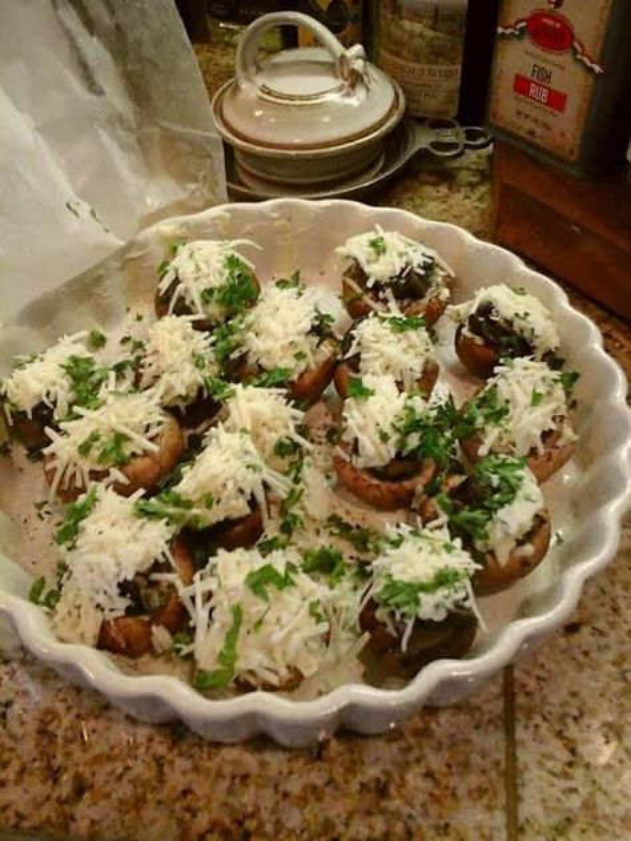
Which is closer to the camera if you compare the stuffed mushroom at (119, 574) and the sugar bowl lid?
The stuffed mushroom

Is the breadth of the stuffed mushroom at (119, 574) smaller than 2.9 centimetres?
Nope

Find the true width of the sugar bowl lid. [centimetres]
10.0 centimetres

